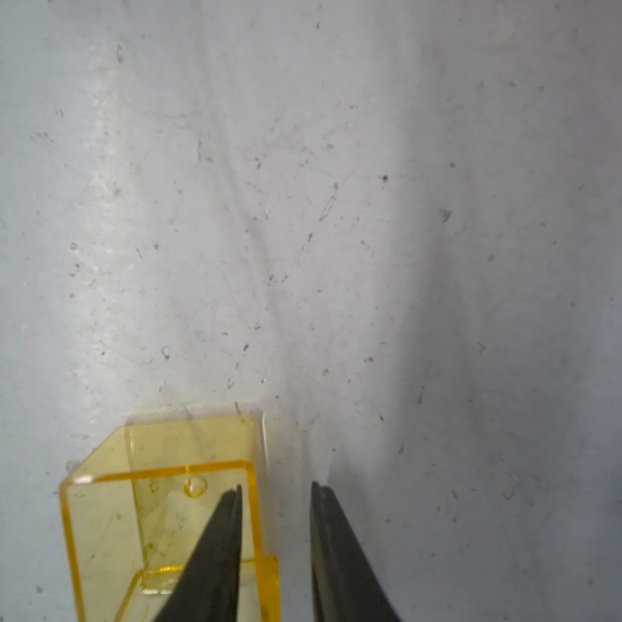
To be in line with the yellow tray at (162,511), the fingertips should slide 3 centimetres left.
